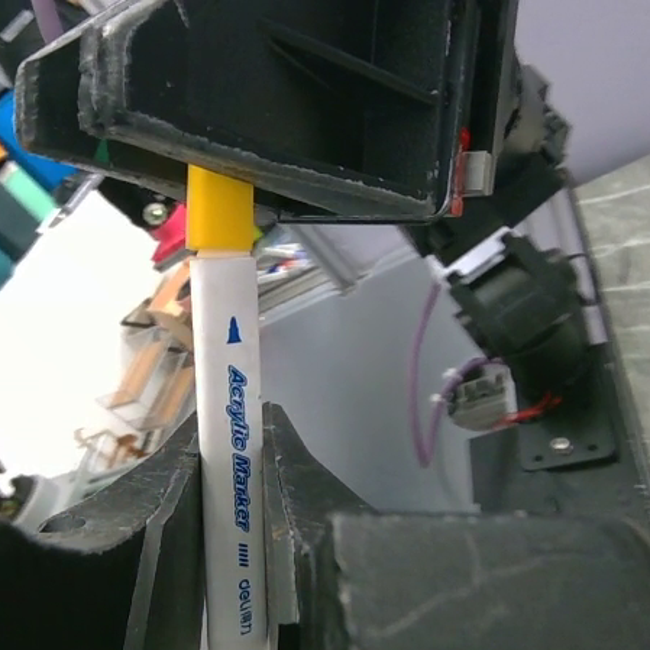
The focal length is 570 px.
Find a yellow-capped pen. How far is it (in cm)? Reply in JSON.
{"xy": [220, 201], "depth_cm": 10.5}
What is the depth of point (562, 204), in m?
0.629
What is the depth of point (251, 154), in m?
0.099
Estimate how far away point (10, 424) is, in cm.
233.2
